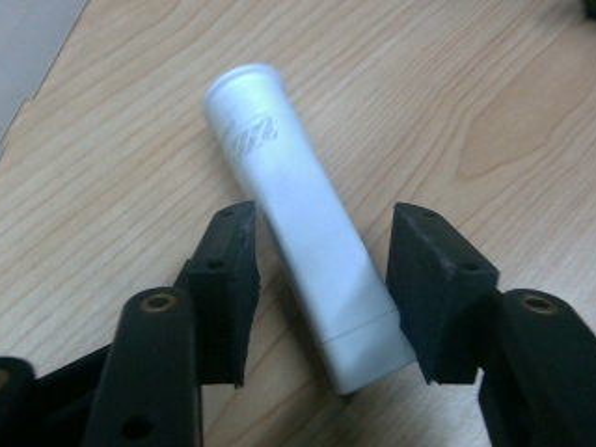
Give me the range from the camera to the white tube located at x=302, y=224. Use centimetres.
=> around 9.0 cm
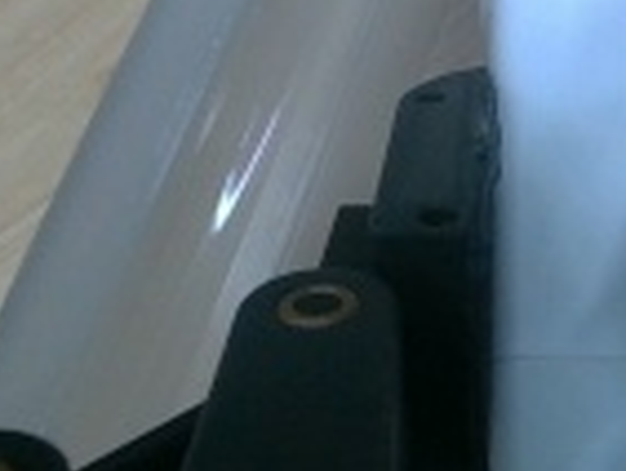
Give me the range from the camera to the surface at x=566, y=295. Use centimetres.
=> around 8.9 cm
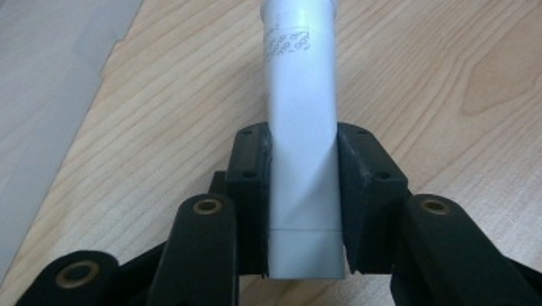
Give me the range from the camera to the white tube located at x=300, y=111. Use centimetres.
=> around 9.3 cm
